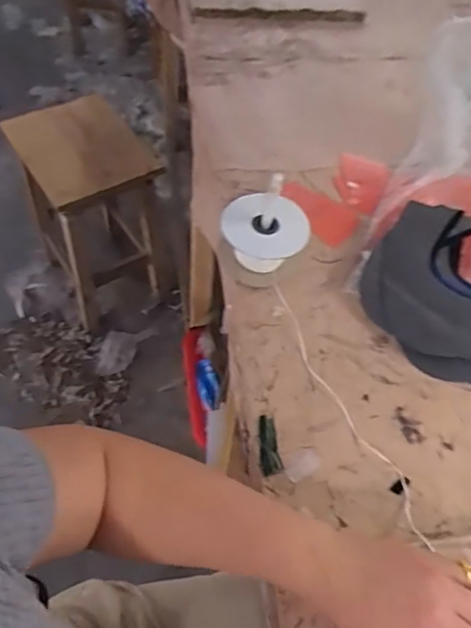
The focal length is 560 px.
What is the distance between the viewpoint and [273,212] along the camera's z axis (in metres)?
0.59

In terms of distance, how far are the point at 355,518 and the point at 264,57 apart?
69.3cm

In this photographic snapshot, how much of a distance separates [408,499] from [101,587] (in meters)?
0.34

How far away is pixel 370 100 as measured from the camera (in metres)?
0.77

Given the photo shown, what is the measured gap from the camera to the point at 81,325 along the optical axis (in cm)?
142.4

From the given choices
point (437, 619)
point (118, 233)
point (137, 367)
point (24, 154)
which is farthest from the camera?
point (118, 233)

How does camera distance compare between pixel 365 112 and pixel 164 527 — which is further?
pixel 365 112

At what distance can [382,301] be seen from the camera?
1.892 feet

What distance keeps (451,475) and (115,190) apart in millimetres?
885

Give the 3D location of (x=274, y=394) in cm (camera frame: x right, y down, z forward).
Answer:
(3.6, 7.6, 52.9)

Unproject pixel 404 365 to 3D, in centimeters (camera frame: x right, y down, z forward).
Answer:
(16.7, 5.1, 55.4)

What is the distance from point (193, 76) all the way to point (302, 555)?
673 mm

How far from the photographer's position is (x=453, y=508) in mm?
475

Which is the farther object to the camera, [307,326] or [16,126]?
[16,126]

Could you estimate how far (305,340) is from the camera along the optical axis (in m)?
0.57

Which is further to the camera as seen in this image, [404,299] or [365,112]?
[365,112]

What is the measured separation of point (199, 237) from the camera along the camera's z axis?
3.301 feet

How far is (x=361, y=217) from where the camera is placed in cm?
67.1

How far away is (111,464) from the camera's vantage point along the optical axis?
1.362 ft

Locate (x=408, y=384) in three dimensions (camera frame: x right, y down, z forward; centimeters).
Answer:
(16.7, 6.8, 54.3)

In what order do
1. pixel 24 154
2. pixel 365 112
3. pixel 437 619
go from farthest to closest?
pixel 24 154 → pixel 365 112 → pixel 437 619

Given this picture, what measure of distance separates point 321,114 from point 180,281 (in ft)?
2.58

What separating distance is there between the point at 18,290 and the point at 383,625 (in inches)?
51.19
